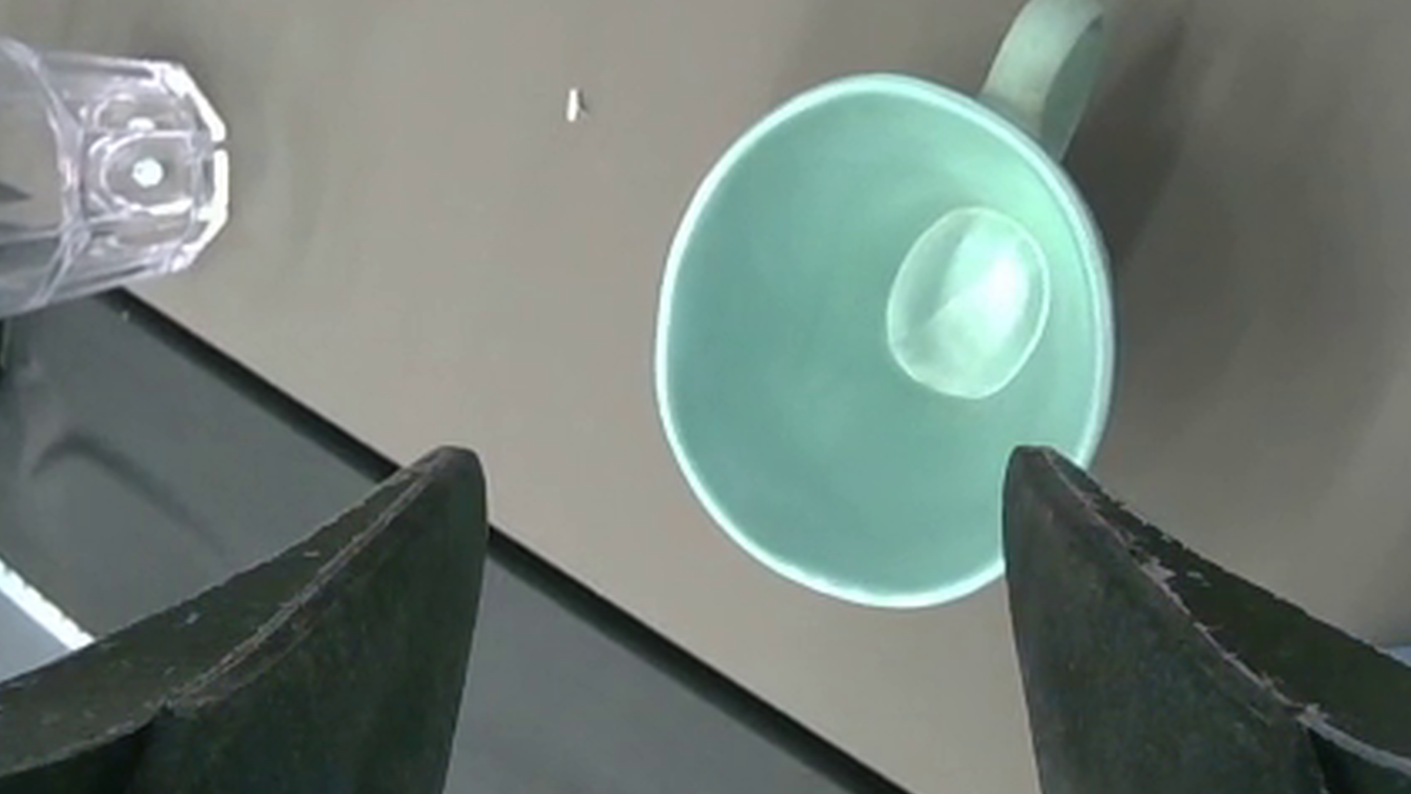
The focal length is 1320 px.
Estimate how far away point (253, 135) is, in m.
0.384
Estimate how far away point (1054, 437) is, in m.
0.238
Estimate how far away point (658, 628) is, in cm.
33.8
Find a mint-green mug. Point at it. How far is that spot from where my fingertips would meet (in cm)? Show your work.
Where the fingertips would meet: at (741, 474), depth ≈ 14.9 cm
Mint-green mug: at (883, 316), depth ≈ 28.7 cm
Ahead = object depth - fingertip depth = 28.7 - 14.9 = 13.8 cm
Right of the fingertips ≈ 2.7 cm
Down from the fingertips ≈ -1.6 cm
Distance = √(ahead² + right² + down²) = √(13.8² + 2.7² + (-1.6)²) = 14.2 cm
